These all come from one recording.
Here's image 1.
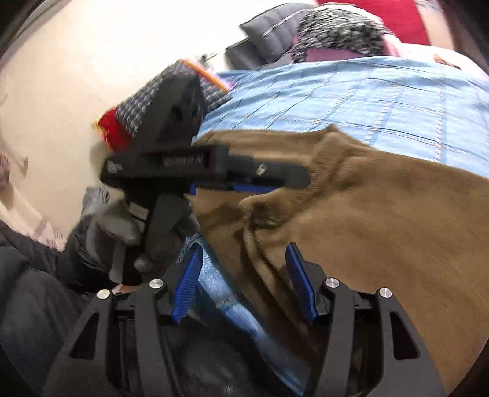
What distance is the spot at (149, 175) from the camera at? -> 4.8 in
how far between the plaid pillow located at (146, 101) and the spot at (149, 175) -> 30.8 in
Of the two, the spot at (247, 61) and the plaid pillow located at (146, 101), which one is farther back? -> the spot at (247, 61)
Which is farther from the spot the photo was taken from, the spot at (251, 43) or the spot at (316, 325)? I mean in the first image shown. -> the spot at (251, 43)
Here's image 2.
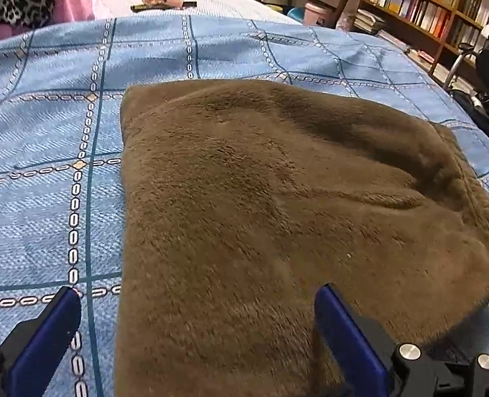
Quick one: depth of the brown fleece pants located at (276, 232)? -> 5.9 in
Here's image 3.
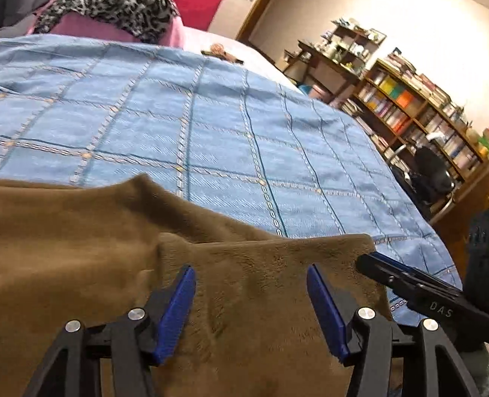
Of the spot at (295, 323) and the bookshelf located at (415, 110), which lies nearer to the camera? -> the spot at (295, 323)
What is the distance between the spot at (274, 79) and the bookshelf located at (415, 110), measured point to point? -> 57.6 in
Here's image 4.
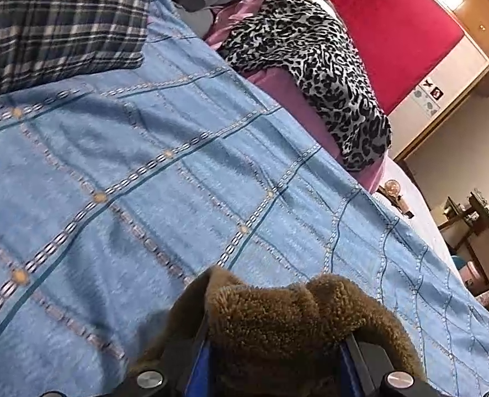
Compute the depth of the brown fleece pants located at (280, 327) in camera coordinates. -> 3.7 in
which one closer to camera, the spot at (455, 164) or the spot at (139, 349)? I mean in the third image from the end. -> the spot at (139, 349)
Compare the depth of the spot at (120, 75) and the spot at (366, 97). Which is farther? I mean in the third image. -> the spot at (366, 97)
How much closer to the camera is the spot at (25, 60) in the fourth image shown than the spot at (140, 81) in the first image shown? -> 25.6 in
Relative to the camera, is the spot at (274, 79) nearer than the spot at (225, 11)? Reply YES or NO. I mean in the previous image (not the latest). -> YES
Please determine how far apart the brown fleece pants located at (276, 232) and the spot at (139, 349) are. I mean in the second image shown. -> 3.3 in
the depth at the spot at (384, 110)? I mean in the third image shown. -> 81.0 in
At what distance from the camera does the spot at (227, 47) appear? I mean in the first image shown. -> 44.6 in
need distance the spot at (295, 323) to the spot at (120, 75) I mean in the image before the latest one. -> 20.7 in
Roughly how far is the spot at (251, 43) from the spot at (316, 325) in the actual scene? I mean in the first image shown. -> 66.4 in
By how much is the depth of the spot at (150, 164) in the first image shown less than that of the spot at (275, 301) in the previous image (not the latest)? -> 1.9 in
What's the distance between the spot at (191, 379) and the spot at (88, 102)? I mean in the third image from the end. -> 12.8 in
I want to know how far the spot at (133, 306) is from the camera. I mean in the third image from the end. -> 4.7 in
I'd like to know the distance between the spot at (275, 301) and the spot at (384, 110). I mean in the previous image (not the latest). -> 103.2 in
